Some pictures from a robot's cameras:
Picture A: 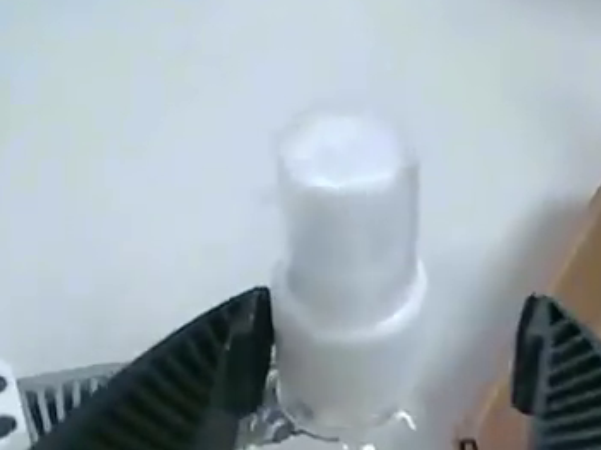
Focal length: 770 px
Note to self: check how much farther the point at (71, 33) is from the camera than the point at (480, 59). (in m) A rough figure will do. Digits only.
0.11
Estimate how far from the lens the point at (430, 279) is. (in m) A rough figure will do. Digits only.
0.33
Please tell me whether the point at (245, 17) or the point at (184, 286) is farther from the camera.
point at (245, 17)
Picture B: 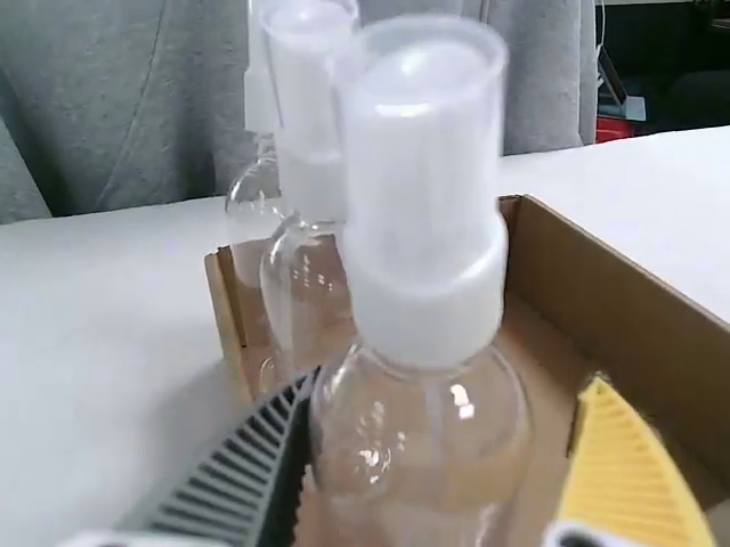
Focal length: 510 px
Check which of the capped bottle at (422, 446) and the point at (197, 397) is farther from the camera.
point at (197, 397)
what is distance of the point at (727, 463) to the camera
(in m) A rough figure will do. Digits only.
0.18
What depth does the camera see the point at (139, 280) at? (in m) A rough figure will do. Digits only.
0.31
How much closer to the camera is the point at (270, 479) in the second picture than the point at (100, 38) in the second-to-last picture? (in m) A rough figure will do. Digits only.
0.44
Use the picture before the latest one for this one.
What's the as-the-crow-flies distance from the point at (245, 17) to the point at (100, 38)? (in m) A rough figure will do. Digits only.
0.10
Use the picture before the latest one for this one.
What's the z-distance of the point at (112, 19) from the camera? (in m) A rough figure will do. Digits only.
0.55
